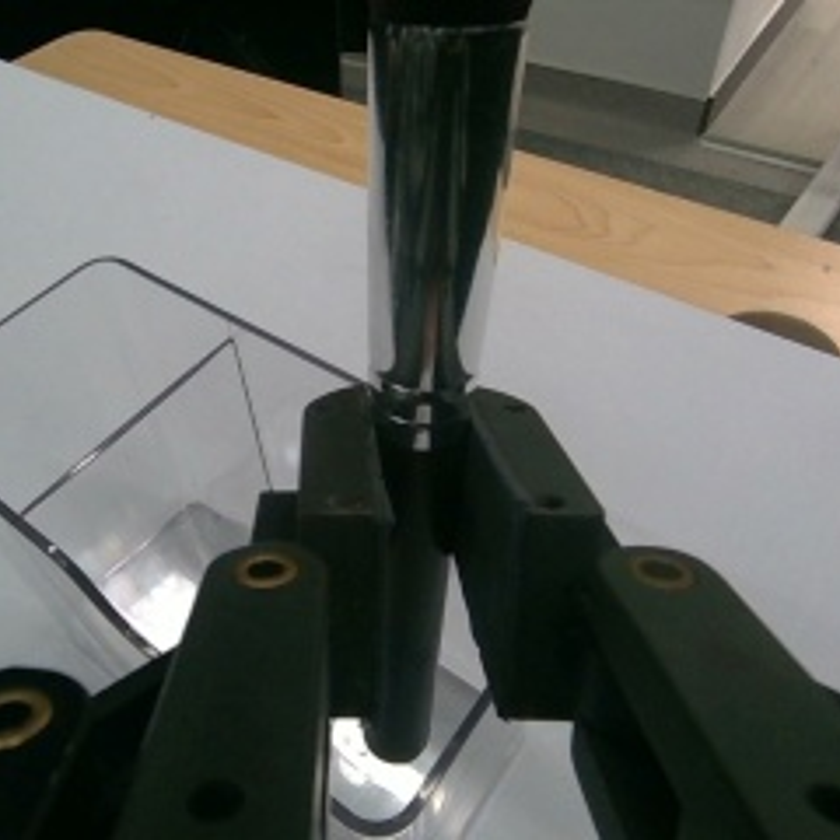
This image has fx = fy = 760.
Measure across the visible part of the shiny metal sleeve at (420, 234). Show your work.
Actual size ≈ 1.4 cm
Edge pixels: (368, 234), (494, 236)
Size in the image = √((494 - 368)² + (236 - 234)²) = 126 px
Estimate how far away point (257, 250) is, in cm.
34.7
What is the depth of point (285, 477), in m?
0.20
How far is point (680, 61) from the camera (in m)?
1.39
